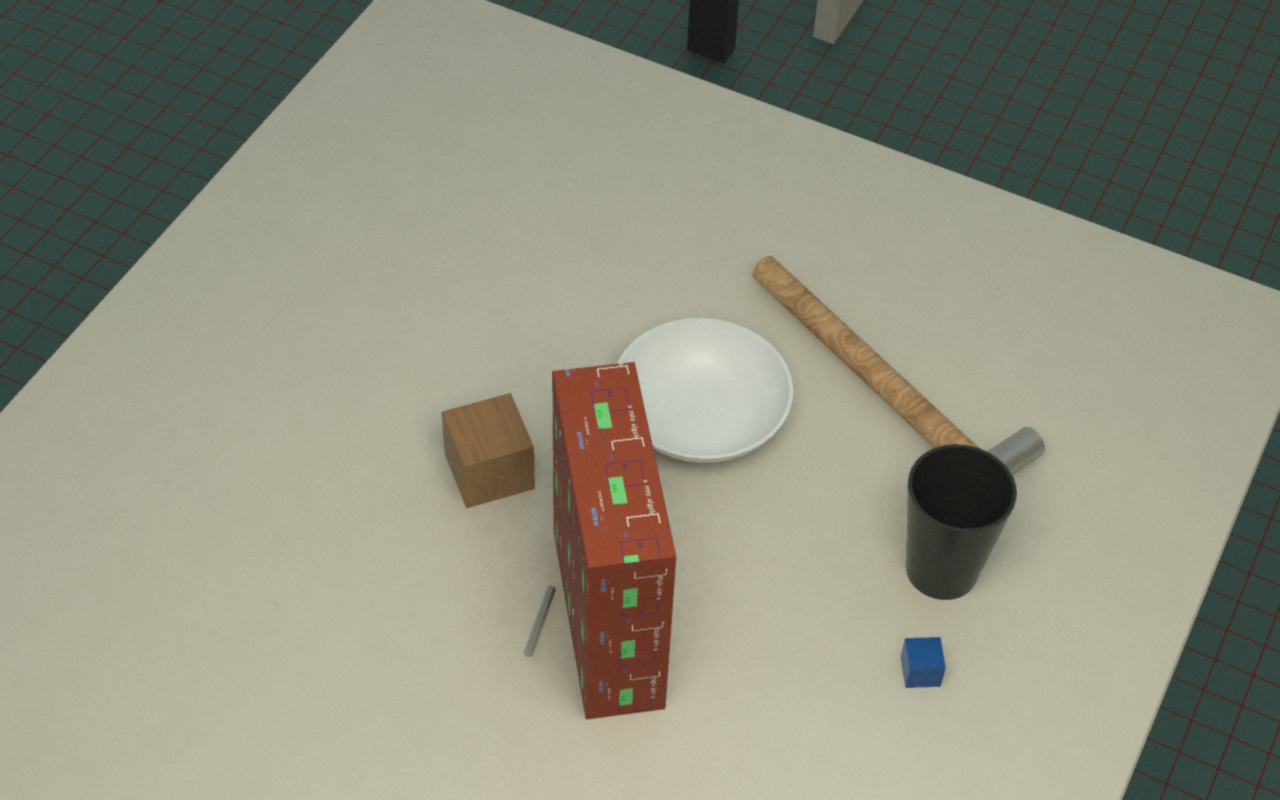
**Question:** The cup at column 958, row 502 nearer to the lens than the box at column 612, row 539?
Options: Yes | No
**Answer:** No

**Question:** If I'm looking through this camera, how far away is the cube at column 488, row 450?
Options: 9.9 ft | 5.3 ft
**Answer:** 5.3 ft

**Question:** whats closer to the camera point column 644, row 523 or the hammer at column 882, row 372
Options: the hammer at column 882, row 372 | point column 644, row 523
**Answer:** point column 644, row 523

